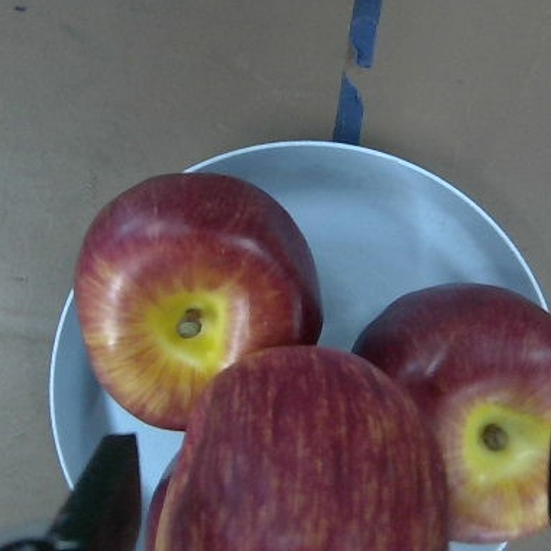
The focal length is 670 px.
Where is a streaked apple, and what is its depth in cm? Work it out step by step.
Pixel: (195, 272)
Edge pixels: (89, 352), (292, 219)
Apparent size = √((292 - 89)² + (352 - 219)²) = 243 px
True size ≈ 6.8 cm
Depth = focal length × true size / apparent size = 670 × 6.8 / 243 = 18.7 cm
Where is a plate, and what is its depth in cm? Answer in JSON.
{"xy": [389, 229], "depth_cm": 23.9}
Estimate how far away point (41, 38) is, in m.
0.24
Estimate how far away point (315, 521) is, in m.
0.12
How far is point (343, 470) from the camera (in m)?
0.12
